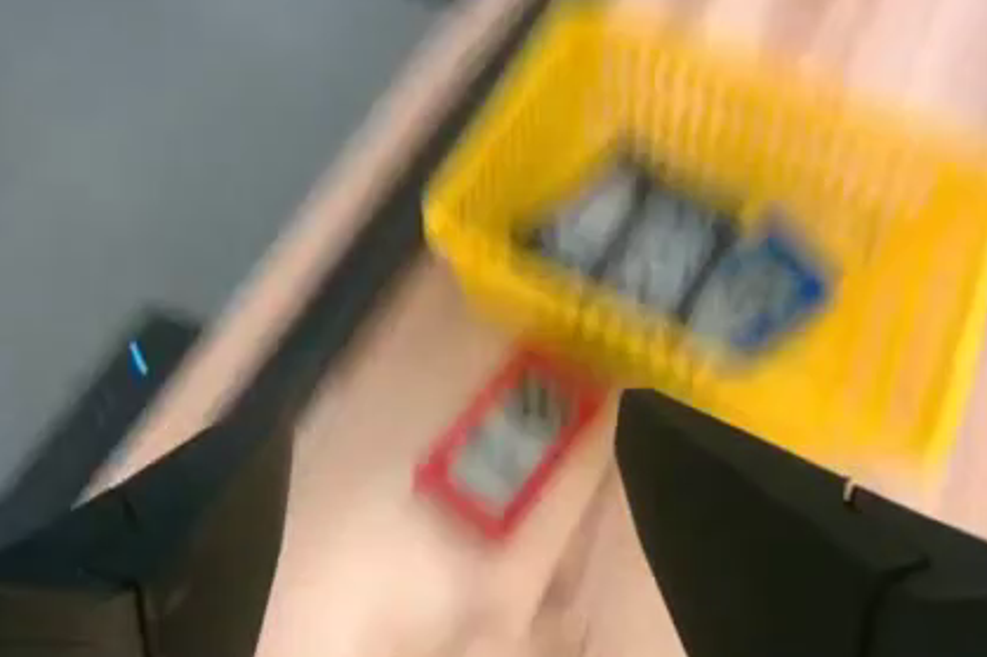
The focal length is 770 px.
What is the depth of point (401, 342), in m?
0.272
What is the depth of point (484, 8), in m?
0.335
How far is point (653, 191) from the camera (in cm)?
26.9
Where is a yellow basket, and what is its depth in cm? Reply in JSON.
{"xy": [875, 344], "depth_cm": 24.9}
